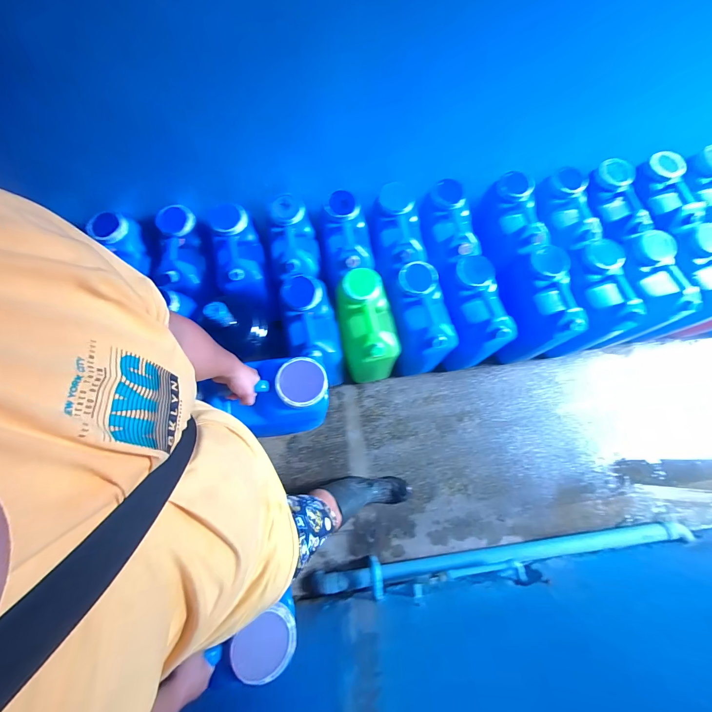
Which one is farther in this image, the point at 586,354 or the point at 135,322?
the point at 586,354

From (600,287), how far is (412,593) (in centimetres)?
124.2

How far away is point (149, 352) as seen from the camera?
0.251 m

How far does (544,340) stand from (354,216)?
2.678 ft

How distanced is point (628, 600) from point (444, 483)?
57.8cm

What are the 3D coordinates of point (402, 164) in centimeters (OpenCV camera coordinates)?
(16.0, -66.5, 108.4)

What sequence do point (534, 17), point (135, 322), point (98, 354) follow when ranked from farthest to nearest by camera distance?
1. point (534, 17)
2. point (135, 322)
3. point (98, 354)

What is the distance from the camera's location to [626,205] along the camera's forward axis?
47.35 inches

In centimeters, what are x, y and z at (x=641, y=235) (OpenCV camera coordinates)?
(101.6, -43.0, 111.4)

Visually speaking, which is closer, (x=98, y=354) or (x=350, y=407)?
(x=98, y=354)

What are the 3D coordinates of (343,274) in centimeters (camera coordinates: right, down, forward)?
(-4.4, -28.7, 109.9)

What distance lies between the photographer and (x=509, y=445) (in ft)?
4.223

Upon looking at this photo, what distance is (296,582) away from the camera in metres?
1.151

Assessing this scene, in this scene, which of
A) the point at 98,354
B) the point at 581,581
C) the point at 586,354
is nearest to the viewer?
the point at 98,354

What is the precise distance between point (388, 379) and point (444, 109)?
943 mm

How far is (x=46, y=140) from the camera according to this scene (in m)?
0.909

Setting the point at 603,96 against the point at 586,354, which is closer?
the point at 603,96

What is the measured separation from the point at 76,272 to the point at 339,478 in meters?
1.157

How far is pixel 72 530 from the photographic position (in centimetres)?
17.6

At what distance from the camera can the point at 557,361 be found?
1403 mm

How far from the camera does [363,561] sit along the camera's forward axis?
1158 mm

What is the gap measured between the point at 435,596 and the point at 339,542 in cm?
37.4

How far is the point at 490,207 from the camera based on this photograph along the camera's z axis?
4.016 feet
